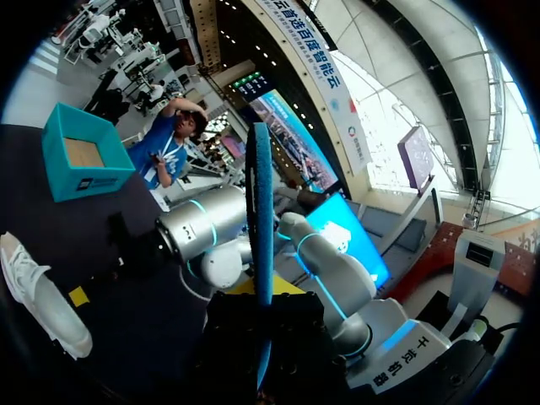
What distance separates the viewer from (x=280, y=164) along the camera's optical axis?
7.627m

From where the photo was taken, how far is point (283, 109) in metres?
6.987

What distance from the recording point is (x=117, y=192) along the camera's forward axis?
1.845 feet

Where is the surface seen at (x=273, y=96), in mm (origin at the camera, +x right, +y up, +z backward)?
(231, 4833, -6779)

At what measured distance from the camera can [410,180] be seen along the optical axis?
1.589 meters

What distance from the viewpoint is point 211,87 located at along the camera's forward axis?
651.7cm

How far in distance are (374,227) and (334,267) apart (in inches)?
129.50

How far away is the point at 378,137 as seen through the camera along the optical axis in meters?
5.946

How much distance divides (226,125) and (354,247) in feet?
23.847

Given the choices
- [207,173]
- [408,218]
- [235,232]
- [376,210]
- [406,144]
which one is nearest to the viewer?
[235,232]

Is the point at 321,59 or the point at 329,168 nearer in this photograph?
the point at 321,59

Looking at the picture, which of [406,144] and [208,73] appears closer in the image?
[406,144]

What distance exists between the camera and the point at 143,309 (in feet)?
1.197

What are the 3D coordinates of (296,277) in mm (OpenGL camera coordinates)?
(606, -1521, -3620)

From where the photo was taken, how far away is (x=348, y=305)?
0.900ft

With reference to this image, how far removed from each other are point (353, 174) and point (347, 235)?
681.1 centimetres

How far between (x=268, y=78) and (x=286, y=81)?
89.8 cm

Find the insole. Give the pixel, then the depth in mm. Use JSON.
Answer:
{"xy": [261, 220], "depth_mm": 70}
